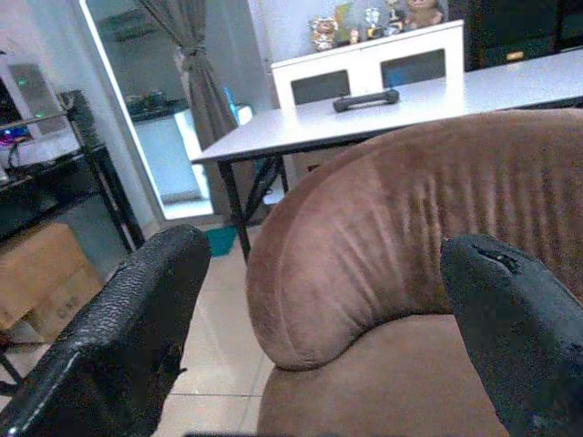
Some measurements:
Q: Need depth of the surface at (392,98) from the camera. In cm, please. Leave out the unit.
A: 104
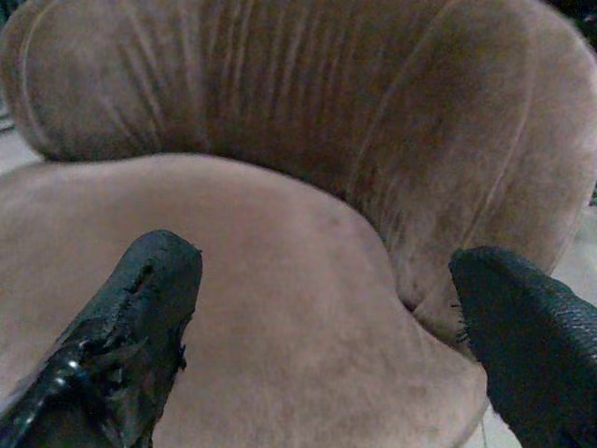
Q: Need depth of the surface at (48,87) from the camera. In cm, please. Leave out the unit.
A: 58
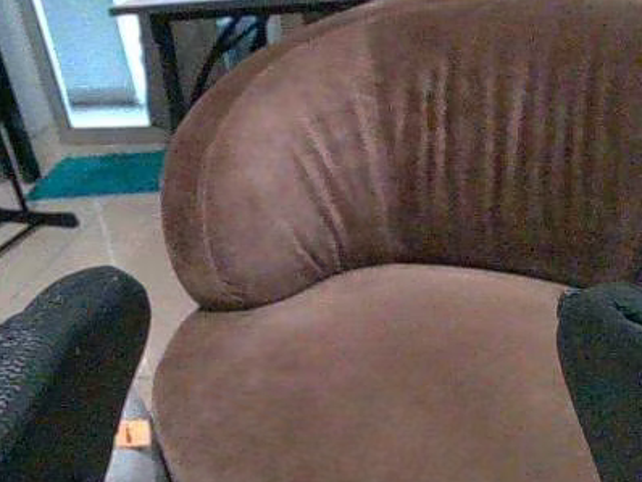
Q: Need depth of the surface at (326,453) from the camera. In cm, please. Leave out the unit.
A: 61
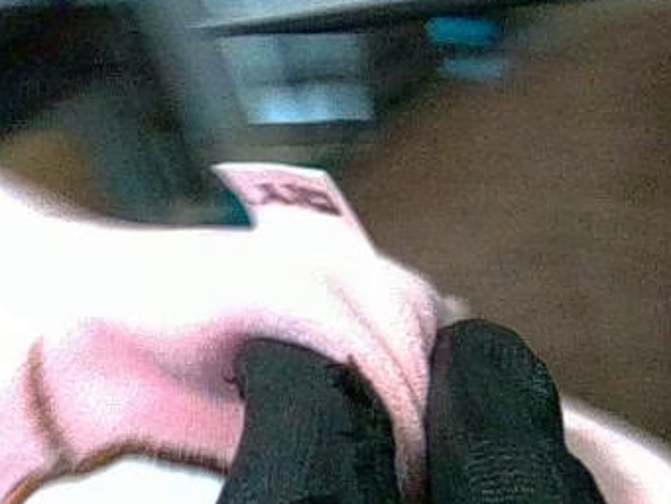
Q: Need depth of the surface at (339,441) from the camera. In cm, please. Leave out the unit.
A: 7
